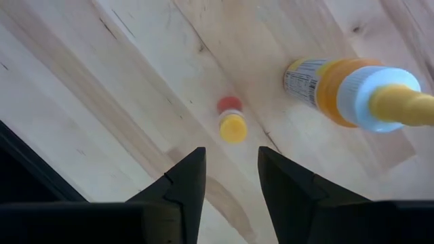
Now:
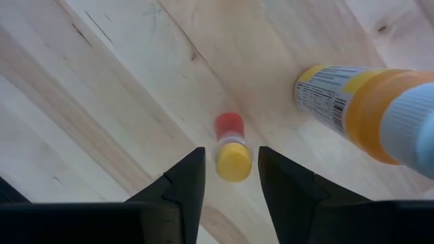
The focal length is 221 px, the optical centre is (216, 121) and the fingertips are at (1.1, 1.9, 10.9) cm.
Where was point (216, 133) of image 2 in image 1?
[218, 113]
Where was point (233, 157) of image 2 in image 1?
[233, 124]
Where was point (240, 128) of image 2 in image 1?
[239, 108]
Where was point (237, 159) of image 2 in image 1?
[236, 126]
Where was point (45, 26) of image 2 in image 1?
[78, 21]
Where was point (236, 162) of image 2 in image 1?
[235, 127]
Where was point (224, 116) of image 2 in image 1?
[225, 100]
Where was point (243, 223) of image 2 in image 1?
[238, 193]
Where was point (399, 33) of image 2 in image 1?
[369, 33]
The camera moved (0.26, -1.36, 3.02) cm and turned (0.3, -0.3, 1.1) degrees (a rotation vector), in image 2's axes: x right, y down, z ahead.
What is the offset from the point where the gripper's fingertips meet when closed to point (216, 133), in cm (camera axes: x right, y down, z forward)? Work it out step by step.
Same point in image 1: (218, 113)
Lens distortion: small
Without the rotation = (218, 113) rotated by (-0.3, 0.3, -1.1) degrees = (219, 114)
Parallax in y = 114 − 133 = -19 px
Pixels from centre = 114 − 121 = -7 px
Depth = (focal length × move down − pixels from centre × move ahead) / parallax = (221 × (-1.36) − (-7) × 3.02) / (-19) = (-300.56 − (-21.14)) / (-19) = -279.42 / (-19) = 14.7 cm
Right of the camera = (x − centre x) × depth / focal length = (216 − 216) × 14.7 / 221 = 0.0 cm
Down from the camera = (y − centre y) × depth / focal length = (133 − 121) × 14.7 / 221 = 0.8 cm
Offset = (right, down, depth) − fingertips = (0.0, 0.8, 14.7) − (1.1, 1.9, 10.9) = (-1.1, -1.1, 3.8) cm
Between the fingers? no
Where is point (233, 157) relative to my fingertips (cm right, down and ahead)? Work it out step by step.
Same point in image 1: (233, 124)
Lens distortion: small
Without the rotation = (233, 124) rotated by (-0.3, 0.3, -1.1) degrees = (234, 125)
Parallax in y = 125 − 157 = -32 px
Pixels from centre = 125 − 121 = 4 px
Depth = (focal length × move down − pixels from centre × move ahead) / parallax = (221 × (-1.36) − 4 × 3.02) / (-32) = (-300.56 − 12.08) / (-32) = -312.64 / (-32) = 9.8 cm
Right of the camera = (x − centre x) × depth / focal length = (233 − 216) × 9.8 / 221 = 0.8 cm
Down from the camera = (y − centre y) × depth / focal length = (157 − 121) × 9.8 / 221 = 1.6 cm
Offset = (right, down, depth) − fingertips = (0.8, 1.6, 9.8) − (1.1, 1.9, 10.9) = (-0.3, -0.3, -1.1) cm
Between the fingers? yes
